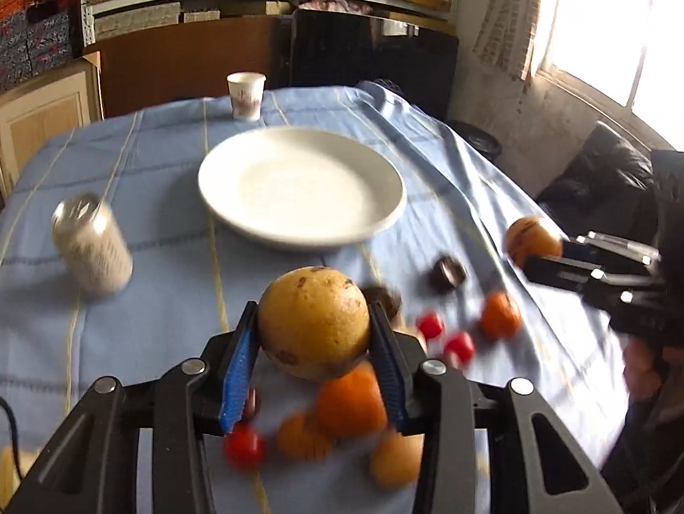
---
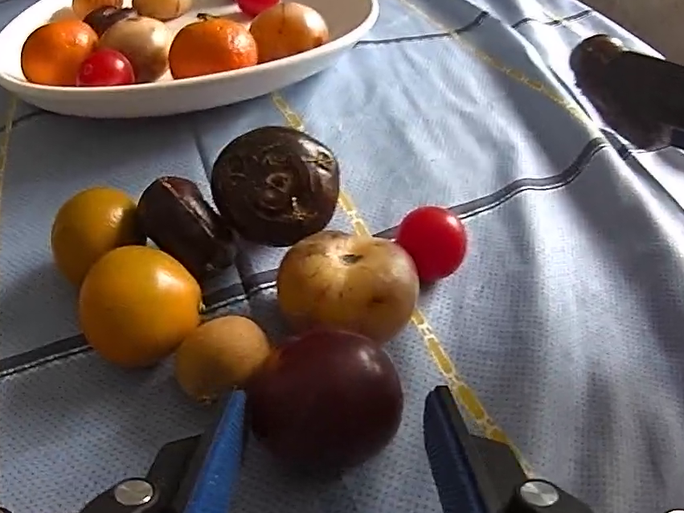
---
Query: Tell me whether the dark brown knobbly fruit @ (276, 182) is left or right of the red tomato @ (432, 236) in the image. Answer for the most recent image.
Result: left
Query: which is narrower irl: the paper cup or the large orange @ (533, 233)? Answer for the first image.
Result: the large orange
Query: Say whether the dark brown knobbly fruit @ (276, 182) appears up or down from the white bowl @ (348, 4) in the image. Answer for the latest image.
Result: down
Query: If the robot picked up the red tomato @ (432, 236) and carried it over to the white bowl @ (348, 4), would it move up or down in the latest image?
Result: up
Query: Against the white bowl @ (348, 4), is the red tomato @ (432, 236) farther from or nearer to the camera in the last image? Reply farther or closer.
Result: closer
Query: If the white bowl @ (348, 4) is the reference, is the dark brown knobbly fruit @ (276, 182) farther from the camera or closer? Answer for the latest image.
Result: closer
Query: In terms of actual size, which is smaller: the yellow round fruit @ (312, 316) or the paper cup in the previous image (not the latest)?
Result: the yellow round fruit
